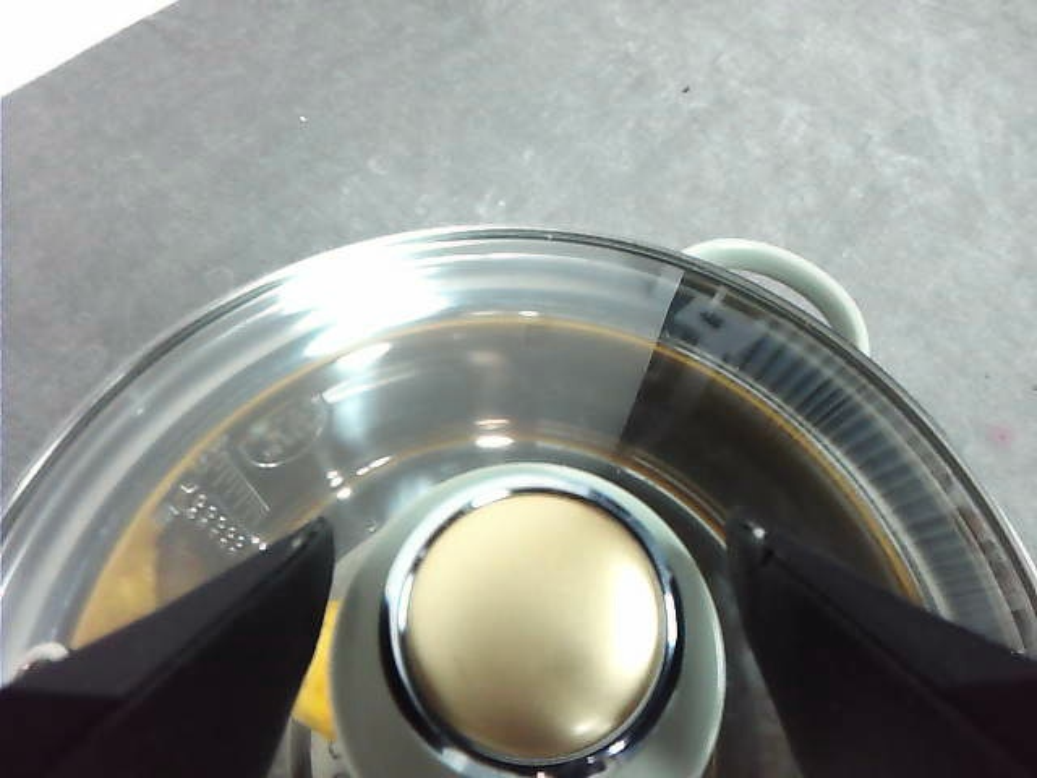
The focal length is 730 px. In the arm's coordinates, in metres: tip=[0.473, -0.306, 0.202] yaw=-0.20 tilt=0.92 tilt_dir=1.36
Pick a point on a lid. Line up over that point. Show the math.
Lid: pixel (386, 368)
Where the gripper would land: (529, 538)
Error right in the image ≈ -0.042 m
Error up in the image ≈ 0.073 m
Image right, in the arm's axes = (cos(yaw), sin(yaw)) = (cos(-0.20), sin(-0.20)) = (0.980, -0.199)
Image up, in the arm's axes = (-sin(yaw), cos(yaw)) = (0.199, 0.980)
Move = error right × image right + error up × image up = -0.042 × (0.980, -0.199) + 0.073 × (0.199, 0.980) = (-0.027, 0.080) m
Goal = tip + move = (0.473, -0.306) + (-0.027, 0.080) = (0.446, -0.226) m
Distance to move = √((-0.027)² + 0.080²) = 0.084 m
Already lined up (within 0.02 m)? 0.084 ≥ 0.02, so no
